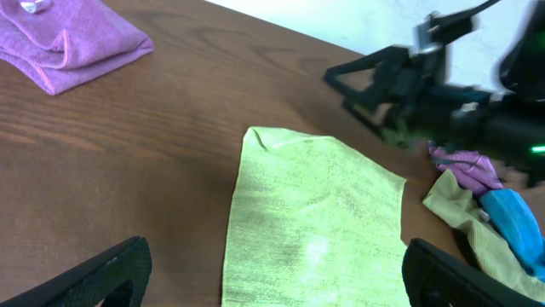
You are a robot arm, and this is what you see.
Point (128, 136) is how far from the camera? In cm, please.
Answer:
Approximately 33.1 cm
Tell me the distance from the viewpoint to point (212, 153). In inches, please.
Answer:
Approximately 14.5 in
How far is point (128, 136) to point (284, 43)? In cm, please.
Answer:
Approximately 36.3 cm
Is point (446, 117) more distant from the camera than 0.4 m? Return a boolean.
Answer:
False
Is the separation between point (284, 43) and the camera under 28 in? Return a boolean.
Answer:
True
